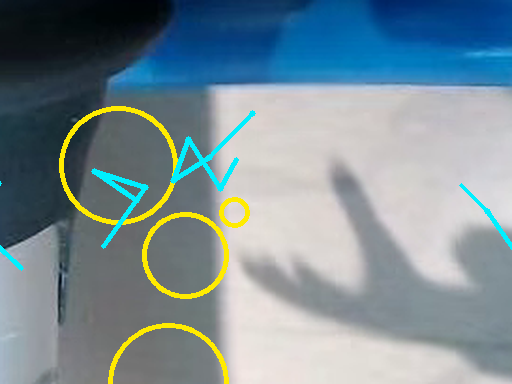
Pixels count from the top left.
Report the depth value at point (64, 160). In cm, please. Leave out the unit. 8.0
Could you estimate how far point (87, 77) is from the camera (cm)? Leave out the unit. 6.4
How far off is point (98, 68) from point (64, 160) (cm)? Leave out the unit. 2.0
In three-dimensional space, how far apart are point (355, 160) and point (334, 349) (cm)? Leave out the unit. 14.5
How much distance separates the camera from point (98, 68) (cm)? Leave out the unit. 6.4
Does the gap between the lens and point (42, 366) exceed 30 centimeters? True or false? false
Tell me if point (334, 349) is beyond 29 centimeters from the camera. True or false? true
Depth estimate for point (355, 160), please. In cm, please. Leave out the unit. 43.2
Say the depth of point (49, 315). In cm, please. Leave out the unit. 10.6
